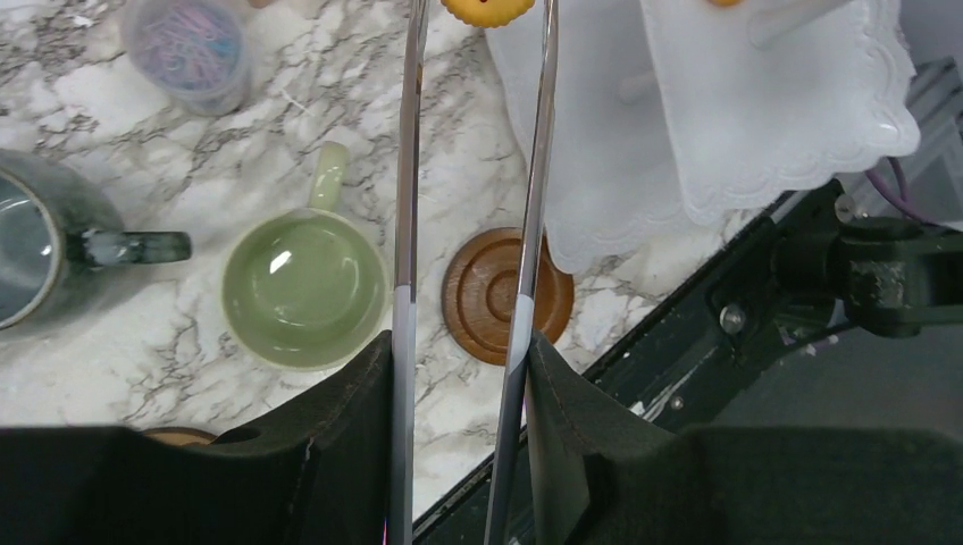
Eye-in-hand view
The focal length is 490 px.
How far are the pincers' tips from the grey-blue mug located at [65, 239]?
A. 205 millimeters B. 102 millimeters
A
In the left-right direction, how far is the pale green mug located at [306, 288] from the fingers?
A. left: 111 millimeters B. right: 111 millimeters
A
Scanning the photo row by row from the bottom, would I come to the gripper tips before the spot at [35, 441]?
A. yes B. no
B
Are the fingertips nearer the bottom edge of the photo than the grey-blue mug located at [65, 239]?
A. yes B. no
A
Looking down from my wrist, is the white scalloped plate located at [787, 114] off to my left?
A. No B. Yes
A
